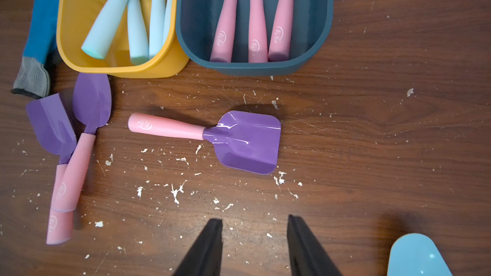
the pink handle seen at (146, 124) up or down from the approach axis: down
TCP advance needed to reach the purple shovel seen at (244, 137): 14.9 centimetres
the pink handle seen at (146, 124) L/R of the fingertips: left
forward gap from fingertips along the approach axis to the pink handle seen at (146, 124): 16.4 centimetres
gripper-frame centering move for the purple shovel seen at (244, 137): 0.7 centimetres left / 3.8 centimetres down
